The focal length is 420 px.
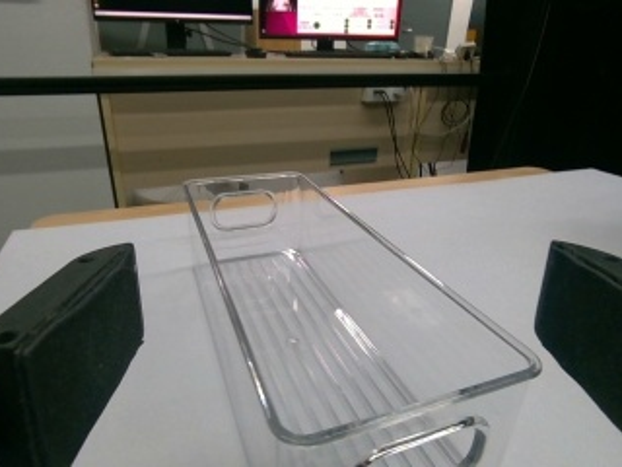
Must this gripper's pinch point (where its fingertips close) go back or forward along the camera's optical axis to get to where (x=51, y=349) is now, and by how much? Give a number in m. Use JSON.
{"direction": "back", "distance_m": 0.055}

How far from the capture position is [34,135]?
47.55 inches

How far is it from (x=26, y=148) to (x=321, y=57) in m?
1.07

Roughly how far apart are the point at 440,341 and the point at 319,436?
0.336 feet

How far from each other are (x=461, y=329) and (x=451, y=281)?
0.560 feet

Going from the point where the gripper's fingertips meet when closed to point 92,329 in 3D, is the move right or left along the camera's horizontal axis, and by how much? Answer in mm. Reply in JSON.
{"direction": "left", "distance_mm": 42}

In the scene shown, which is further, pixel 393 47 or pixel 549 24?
pixel 393 47

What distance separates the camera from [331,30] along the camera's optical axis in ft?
5.78

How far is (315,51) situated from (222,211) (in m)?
1.56

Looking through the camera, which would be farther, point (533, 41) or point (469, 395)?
point (533, 41)

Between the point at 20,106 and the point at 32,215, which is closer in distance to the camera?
the point at 20,106

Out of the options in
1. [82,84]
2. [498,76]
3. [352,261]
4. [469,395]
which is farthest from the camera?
[498,76]

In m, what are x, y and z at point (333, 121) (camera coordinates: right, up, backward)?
(0.082, 0.417, -1.578)

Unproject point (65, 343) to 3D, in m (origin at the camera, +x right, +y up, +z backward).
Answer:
(-0.038, -0.017, -0.063)

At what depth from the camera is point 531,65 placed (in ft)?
4.45

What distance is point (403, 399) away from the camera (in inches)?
9.02

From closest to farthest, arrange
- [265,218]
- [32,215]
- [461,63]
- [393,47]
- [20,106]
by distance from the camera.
1. [265,218]
2. [20,106]
3. [32,215]
4. [461,63]
5. [393,47]

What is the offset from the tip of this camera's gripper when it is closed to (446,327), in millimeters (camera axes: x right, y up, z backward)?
(57, -36, -83)

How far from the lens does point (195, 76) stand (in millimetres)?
1062

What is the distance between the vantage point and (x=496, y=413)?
14.8 centimetres

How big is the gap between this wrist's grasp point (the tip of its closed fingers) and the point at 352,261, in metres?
0.17

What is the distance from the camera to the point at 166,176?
56.56 inches

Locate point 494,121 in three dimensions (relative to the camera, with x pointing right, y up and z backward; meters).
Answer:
(0.639, 0.390, -1.494)

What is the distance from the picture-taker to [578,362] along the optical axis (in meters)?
0.09

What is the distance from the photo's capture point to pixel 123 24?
1.81 metres

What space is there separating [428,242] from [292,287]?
160mm

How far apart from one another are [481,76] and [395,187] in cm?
95.3
